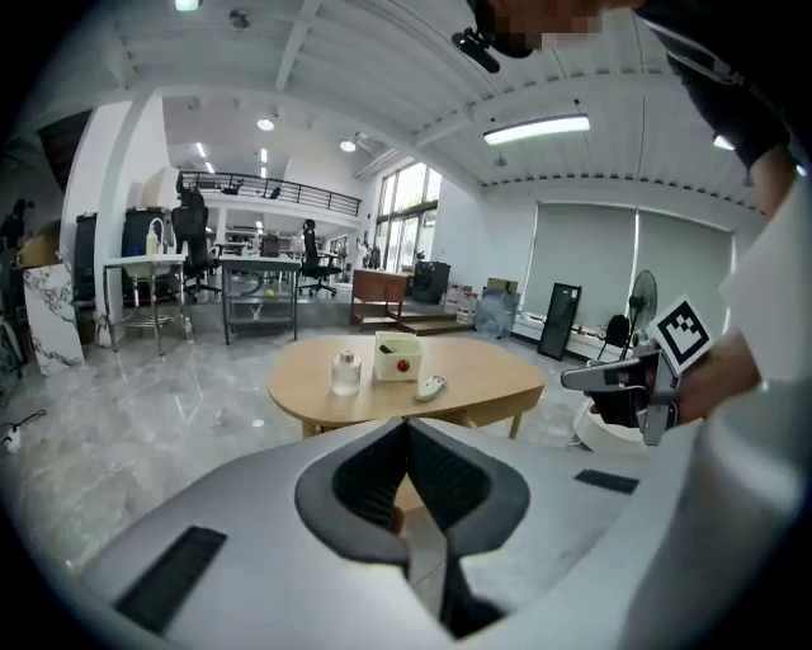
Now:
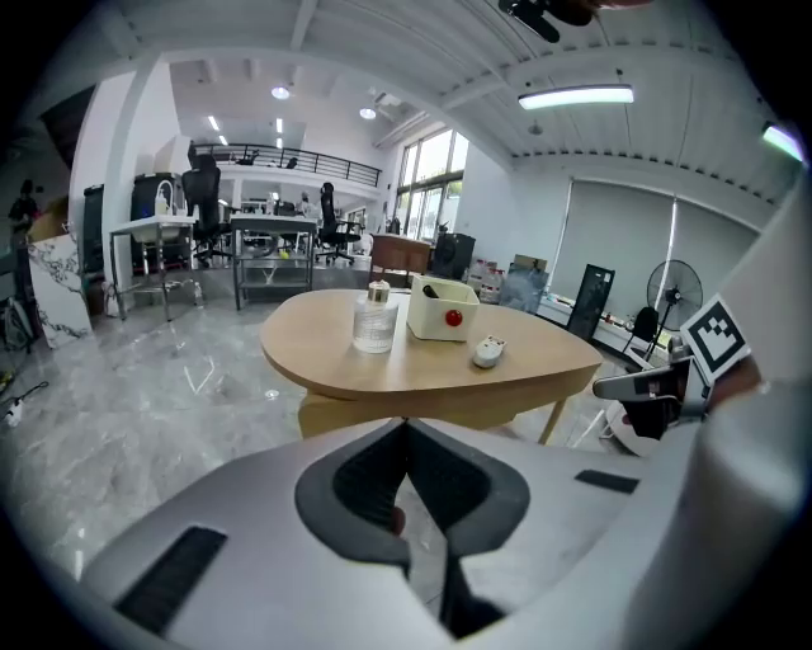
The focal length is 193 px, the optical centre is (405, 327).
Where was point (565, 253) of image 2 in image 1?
[534, 273]
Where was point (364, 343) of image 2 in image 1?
[340, 388]
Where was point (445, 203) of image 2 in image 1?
[422, 232]
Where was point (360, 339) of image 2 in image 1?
[337, 385]
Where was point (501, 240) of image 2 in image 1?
[475, 265]
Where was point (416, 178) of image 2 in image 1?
[394, 208]
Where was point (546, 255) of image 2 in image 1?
[516, 277]
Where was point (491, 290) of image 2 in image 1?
[467, 313]
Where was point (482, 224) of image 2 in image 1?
[457, 250]
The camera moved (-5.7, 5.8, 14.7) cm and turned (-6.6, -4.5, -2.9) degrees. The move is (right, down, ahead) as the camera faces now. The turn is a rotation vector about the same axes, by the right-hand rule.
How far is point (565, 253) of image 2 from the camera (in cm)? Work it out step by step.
Same point in image 1: (534, 273)
Lens distortion: too large to triangulate
Estimated depth: about 259.5 cm
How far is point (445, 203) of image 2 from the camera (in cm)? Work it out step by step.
Same point in image 1: (422, 232)
Lens distortion: too large to triangulate
Estimated depth: about 457.3 cm
